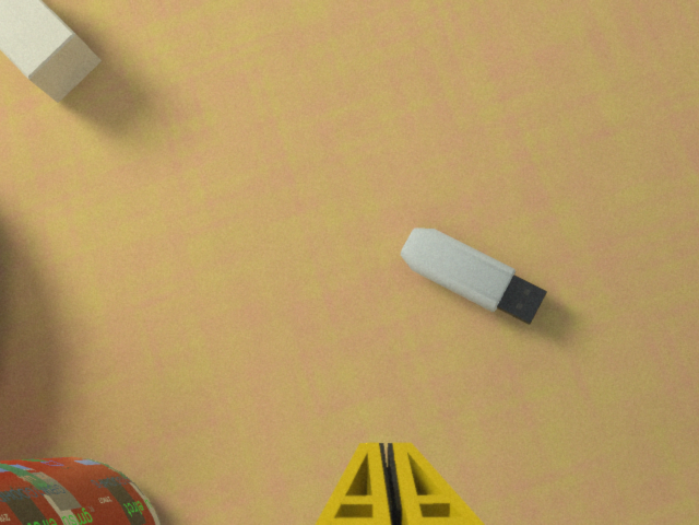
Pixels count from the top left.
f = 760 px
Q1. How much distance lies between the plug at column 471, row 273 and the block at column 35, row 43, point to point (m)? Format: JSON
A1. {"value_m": 0.181}

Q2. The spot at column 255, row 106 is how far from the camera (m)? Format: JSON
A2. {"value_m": 0.286}

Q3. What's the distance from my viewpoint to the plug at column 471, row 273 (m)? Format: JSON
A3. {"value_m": 0.250}

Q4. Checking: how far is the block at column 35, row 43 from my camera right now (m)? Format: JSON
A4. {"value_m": 0.281}

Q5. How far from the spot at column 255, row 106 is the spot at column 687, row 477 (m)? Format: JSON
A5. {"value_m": 0.195}

